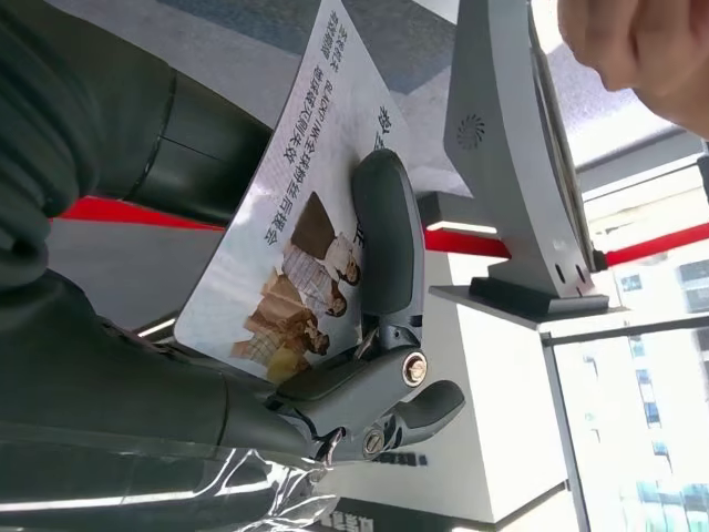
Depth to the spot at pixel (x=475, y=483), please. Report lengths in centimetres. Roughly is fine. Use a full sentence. The spot at pixel (x=475, y=483) sits 296 centimetres from the camera.
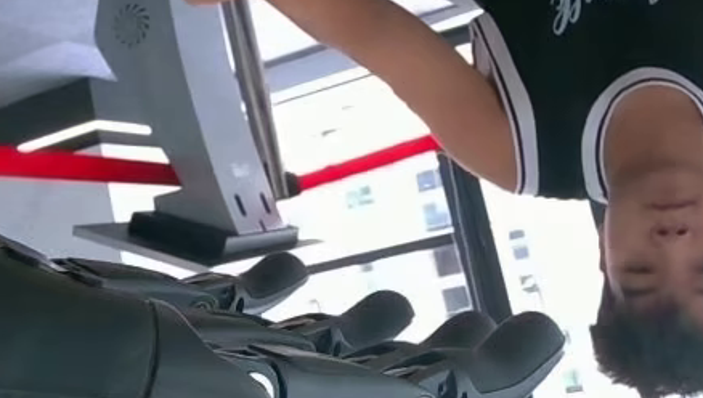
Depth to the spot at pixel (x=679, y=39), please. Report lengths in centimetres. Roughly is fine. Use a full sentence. The spot at pixel (x=679, y=39) sits 85 centimetres from the camera.
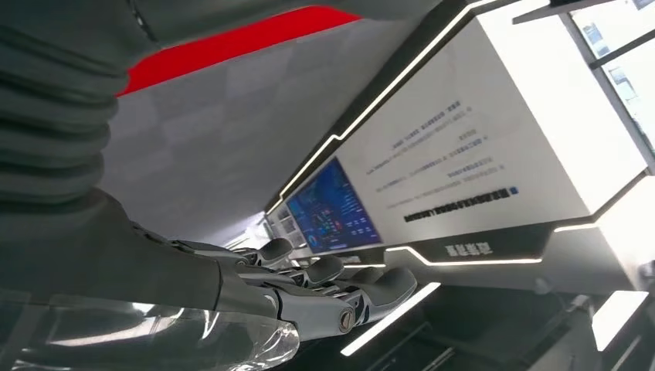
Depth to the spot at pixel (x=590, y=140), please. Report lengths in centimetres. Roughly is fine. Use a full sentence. The spot at pixel (x=590, y=140) sits 279 centimetres from the camera.
